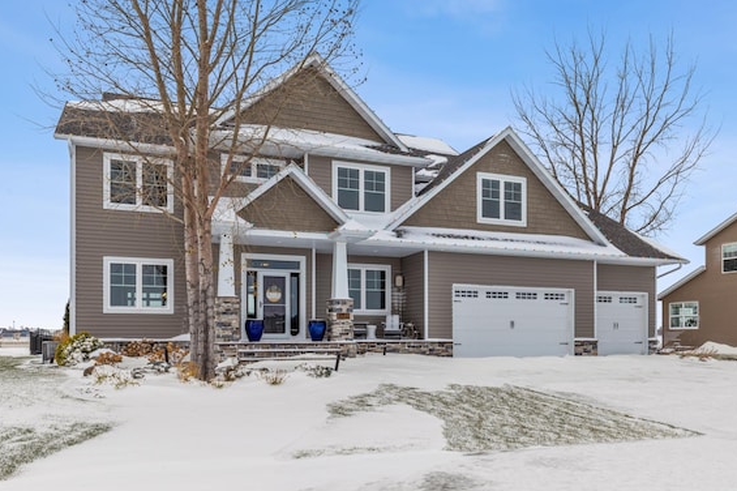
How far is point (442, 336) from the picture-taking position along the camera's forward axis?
1925cm

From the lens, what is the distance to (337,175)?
20.0m

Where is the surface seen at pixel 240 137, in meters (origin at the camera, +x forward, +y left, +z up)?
(17.66, 3.48, 2.93)

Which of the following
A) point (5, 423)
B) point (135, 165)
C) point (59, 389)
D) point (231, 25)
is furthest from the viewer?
point (135, 165)

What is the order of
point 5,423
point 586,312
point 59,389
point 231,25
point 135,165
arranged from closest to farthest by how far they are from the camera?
point 5,423 → point 59,389 → point 231,25 → point 135,165 → point 586,312

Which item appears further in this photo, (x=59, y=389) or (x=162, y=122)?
(x=162, y=122)

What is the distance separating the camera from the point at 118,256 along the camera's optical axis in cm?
1765

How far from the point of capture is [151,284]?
18.0m

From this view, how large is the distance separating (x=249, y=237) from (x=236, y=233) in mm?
586

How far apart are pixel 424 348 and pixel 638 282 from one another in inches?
369

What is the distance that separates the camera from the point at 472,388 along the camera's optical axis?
12.2 meters

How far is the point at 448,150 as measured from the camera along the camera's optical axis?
2614cm

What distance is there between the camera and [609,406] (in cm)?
1108

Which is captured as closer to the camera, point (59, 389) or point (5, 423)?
point (5, 423)

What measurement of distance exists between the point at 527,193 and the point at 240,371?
12.4 m

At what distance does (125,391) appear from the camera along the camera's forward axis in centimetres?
1039

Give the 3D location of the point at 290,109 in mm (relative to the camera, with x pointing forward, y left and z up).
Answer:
(19811, 2386, 4154)

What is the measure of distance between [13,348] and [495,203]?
23.4m

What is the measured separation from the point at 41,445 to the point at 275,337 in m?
11.5

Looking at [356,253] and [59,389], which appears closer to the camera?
[59,389]

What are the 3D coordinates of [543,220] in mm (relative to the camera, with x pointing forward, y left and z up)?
(21494, -5797, 842)

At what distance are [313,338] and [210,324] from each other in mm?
5915

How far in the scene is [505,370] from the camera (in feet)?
50.8
